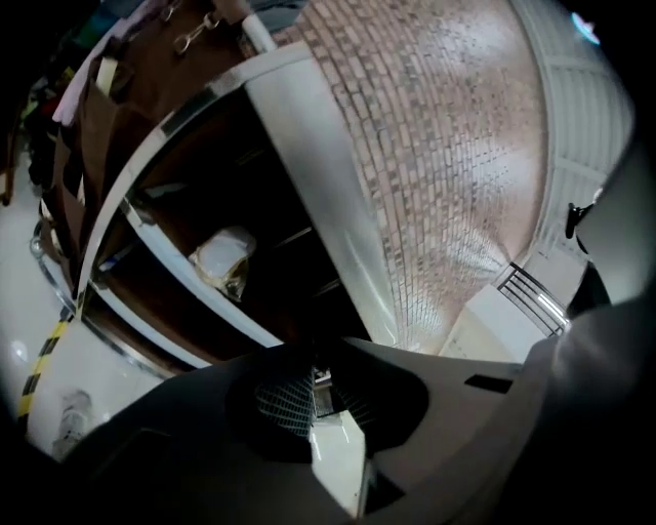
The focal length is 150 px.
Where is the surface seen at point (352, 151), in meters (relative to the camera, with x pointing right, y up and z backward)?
(0.032, 0.126, -0.157)

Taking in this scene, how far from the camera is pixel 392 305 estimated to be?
328mm

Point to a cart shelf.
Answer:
(173, 276)

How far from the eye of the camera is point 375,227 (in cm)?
21.7

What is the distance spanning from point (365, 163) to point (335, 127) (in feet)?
0.180

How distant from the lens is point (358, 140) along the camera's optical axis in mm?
153

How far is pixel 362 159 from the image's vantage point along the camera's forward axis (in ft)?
0.542

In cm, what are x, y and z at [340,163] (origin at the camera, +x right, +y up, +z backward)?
(1.9, 11.2, -16.2)

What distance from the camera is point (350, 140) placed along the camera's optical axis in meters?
0.150

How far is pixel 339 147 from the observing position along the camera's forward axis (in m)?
0.152

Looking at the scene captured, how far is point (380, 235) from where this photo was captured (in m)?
0.227

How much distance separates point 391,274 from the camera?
0.906 feet
